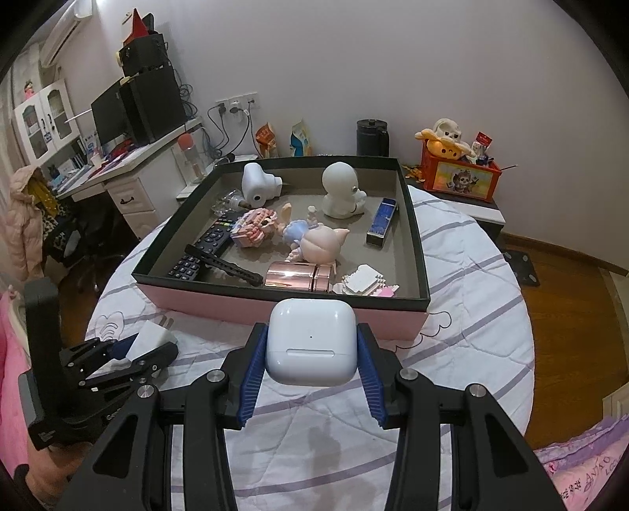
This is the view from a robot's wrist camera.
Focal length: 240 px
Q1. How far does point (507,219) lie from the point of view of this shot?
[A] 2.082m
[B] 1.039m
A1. [B] 1.039m

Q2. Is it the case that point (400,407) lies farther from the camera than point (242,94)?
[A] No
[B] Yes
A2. [A] No

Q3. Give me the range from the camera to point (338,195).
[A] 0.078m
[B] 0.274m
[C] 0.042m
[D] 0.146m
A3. [B] 0.274m

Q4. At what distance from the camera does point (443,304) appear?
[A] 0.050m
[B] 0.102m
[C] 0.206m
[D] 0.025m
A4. [C] 0.206m

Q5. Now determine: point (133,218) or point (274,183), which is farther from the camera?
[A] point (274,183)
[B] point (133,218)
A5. [B] point (133,218)

